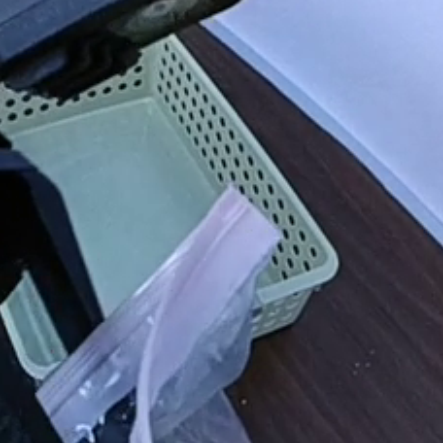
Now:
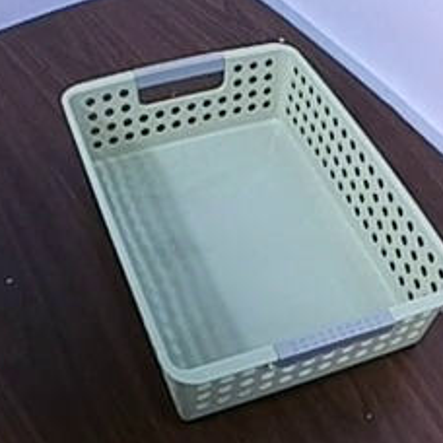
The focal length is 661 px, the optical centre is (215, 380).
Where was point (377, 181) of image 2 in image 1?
[247, 159]
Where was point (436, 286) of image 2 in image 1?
[308, 265]
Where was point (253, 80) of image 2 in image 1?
hidden
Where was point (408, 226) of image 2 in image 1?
[279, 204]
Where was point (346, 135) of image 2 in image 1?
[216, 111]
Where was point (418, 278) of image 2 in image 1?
[291, 258]
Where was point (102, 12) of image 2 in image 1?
out of view
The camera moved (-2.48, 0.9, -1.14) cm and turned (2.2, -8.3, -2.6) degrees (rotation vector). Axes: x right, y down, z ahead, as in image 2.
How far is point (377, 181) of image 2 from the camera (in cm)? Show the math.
Same point in image 1: (247, 159)
Lens distortion: too large to triangulate
Depth ≈ 47.4 cm
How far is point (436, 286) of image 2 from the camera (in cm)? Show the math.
Same point in image 1: (308, 265)
Lens distortion: too large to triangulate
Depth ≈ 43.9 cm
